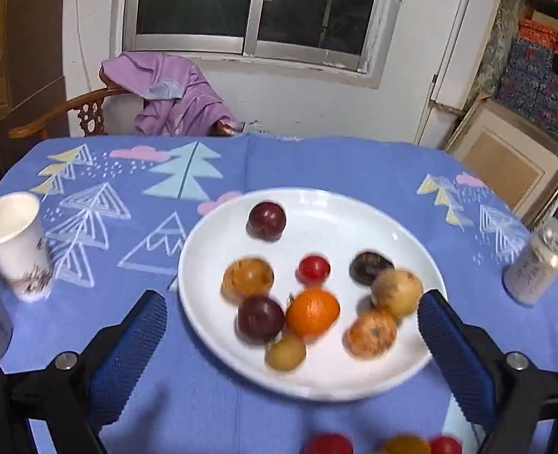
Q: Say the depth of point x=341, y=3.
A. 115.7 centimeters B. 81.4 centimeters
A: A. 115.7 centimeters
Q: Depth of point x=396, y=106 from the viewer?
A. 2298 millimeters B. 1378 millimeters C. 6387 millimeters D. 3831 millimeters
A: B. 1378 millimeters
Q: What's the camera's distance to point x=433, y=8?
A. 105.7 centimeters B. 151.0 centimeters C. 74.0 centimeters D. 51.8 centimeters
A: A. 105.7 centimeters
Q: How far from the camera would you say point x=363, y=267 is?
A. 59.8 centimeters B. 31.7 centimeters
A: B. 31.7 centimeters
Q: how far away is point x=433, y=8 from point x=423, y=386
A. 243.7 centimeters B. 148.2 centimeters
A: B. 148.2 centimeters
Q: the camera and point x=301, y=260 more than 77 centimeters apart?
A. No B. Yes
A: A. No
